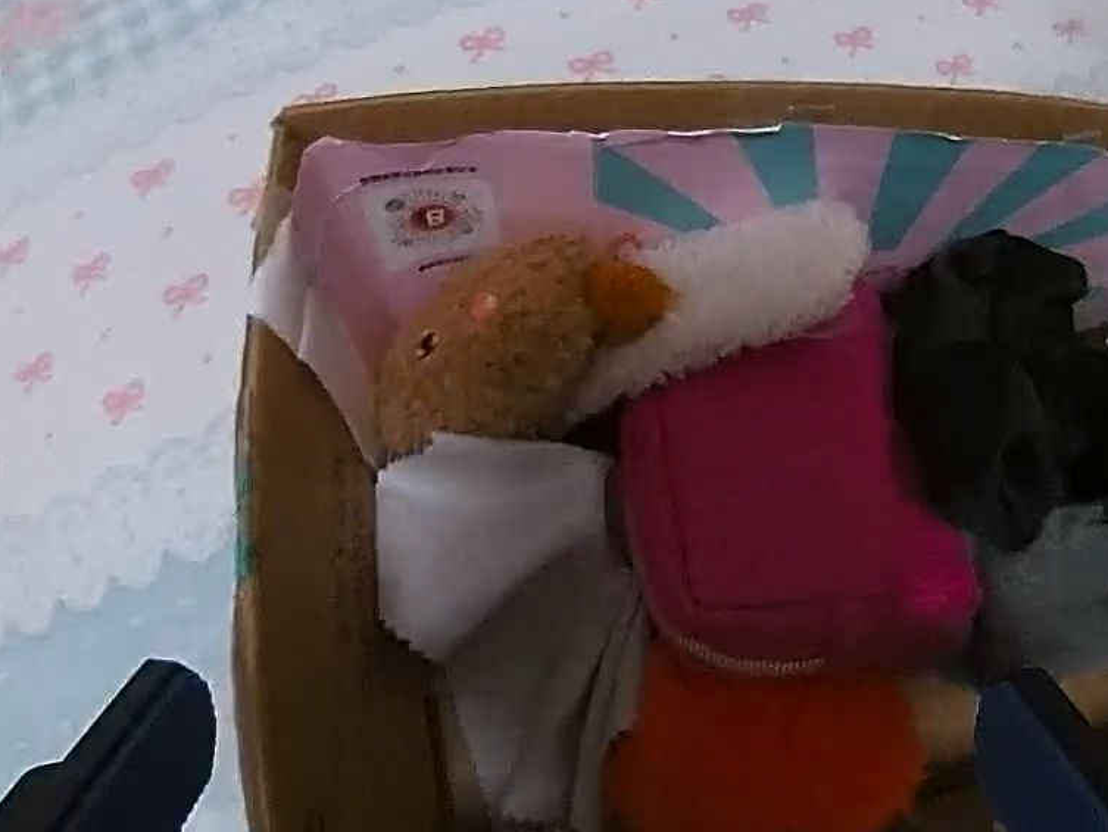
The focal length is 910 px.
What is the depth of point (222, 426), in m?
0.244
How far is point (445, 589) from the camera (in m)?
0.190
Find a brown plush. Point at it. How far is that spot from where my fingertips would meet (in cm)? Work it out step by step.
Where the fingertips would meet: at (590, 660), depth ~ 13.1 cm
Brown plush: at (511, 333), depth ~ 18.0 cm
Forward = object depth - fingertip depth = 18.0 - 13.1 = 4.9 cm
Right of the fingertips ~ -1.6 cm
Down from the fingertips ~ -5.3 cm
Total distance = sqrt(forward**2 + right**2 + down**2) = sqrt(4.9**2 + (-1.6)**2 + (-5.3)**2) = 7.4 cm
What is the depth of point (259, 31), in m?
0.285
